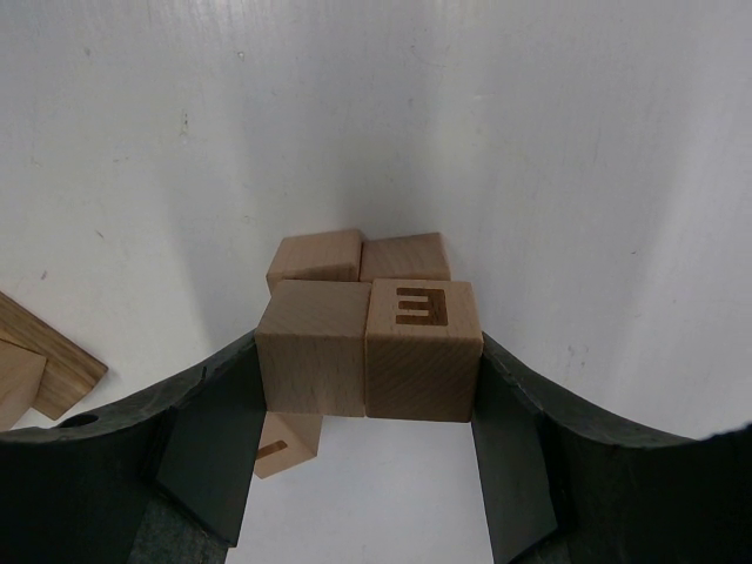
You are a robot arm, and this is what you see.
- Does nudging the wooden plank at (74, 370) toward the right edge of the picture mean closing in on the slotted block at (322, 255) sideways?
= yes
- From the camera's view, which side of the slotted block at (322, 255) should I push, right or left, to slide it toward the wooden plank at (74, 370)?
= right
